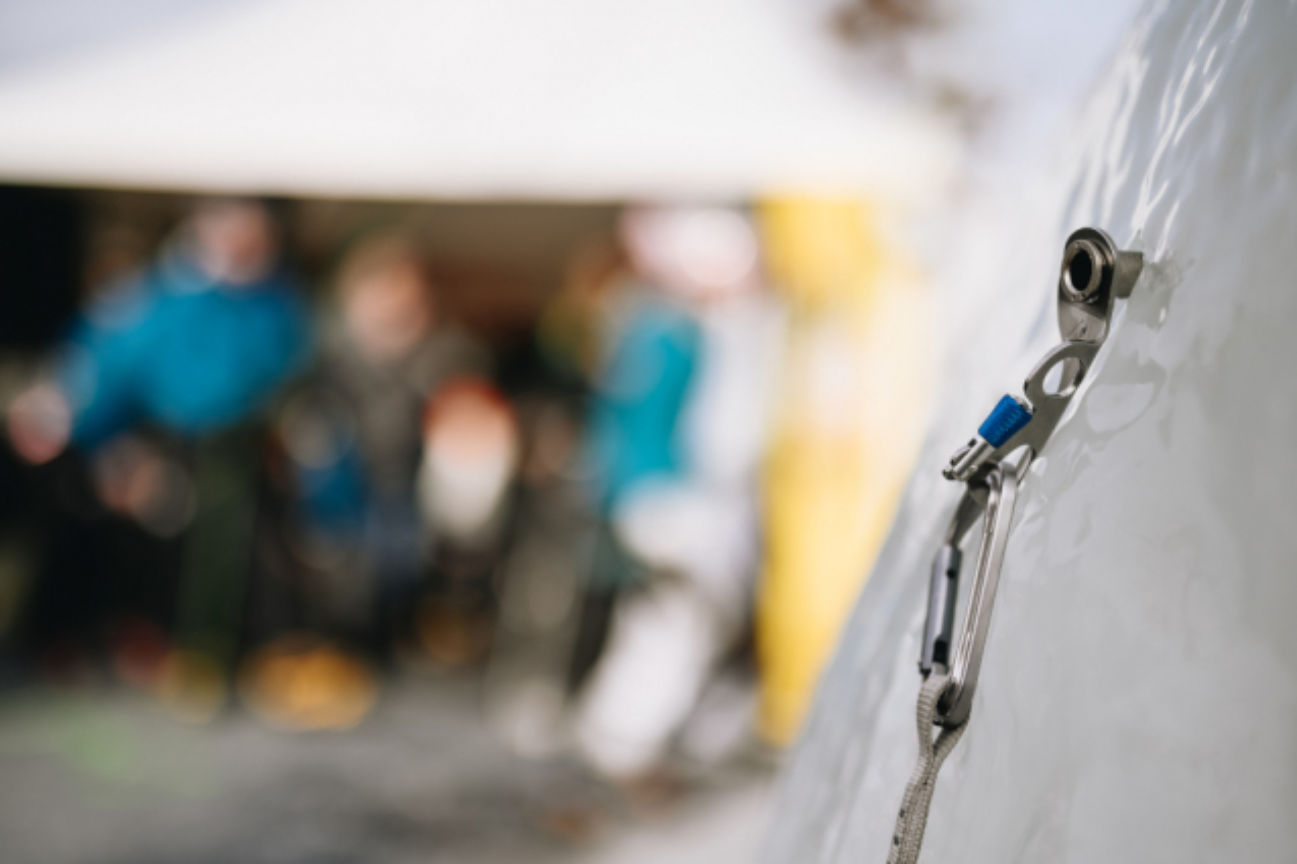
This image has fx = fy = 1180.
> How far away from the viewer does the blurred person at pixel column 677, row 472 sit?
It's about 3.59 meters away.
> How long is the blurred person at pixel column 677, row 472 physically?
around 1.74 meters
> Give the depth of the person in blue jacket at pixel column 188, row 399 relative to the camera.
Roughly 3.87 meters.
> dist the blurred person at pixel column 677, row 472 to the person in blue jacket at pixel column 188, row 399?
About 1.64 meters, straight-line.
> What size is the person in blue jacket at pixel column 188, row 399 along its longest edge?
About 1.62 meters.
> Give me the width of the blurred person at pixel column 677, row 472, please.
Around 0.49 meters, I'd say.
